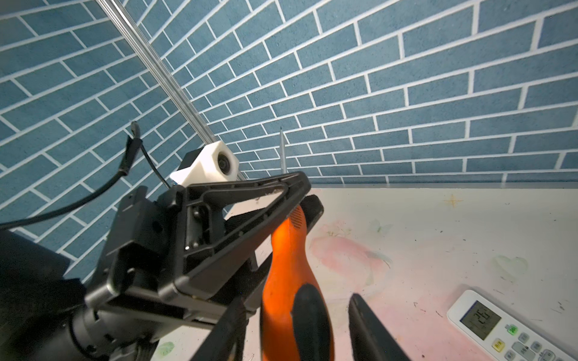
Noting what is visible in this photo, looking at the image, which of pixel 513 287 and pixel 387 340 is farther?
pixel 513 287

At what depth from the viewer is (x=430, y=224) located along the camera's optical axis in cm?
39.8

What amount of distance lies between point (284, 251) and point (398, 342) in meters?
0.307

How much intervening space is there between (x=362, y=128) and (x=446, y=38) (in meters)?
0.196

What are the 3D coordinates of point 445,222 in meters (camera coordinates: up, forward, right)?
(-0.060, 0.390, 0.288)

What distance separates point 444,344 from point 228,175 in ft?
1.147

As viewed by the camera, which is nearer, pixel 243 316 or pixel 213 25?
pixel 243 316

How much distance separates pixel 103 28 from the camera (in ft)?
1.718

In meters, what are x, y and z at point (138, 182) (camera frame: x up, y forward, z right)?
(0.019, 0.582, -0.444)

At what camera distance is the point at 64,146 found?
468 millimetres

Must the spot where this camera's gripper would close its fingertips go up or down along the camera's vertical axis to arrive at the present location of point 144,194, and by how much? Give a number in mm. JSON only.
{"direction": "up", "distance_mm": 48}

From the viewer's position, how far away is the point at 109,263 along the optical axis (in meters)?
0.089

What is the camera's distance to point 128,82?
1.844 feet

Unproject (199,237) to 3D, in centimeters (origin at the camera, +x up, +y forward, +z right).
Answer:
(-2.5, 11.3, -5.2)

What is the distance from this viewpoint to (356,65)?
0.385 m

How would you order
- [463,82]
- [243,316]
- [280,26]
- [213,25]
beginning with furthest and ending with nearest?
[213,25] → [280,26] → [463,82] → [243,316]

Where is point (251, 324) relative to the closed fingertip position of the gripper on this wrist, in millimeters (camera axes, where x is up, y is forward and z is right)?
(-208, 322, -86)

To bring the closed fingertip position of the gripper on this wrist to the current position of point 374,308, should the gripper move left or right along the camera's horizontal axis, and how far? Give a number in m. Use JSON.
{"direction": "right", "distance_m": 0.135}

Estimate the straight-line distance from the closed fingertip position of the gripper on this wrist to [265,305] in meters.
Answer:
0.015

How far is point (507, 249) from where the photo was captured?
1.047 ft

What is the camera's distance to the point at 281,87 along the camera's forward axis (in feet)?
1.596

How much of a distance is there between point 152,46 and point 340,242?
719mm

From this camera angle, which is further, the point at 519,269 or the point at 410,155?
the point at 410,155

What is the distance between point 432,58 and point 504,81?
107 millimetres

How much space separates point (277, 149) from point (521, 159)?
54.5cm

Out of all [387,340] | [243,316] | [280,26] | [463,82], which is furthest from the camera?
[280,26]

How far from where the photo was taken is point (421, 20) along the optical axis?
0.305 meters
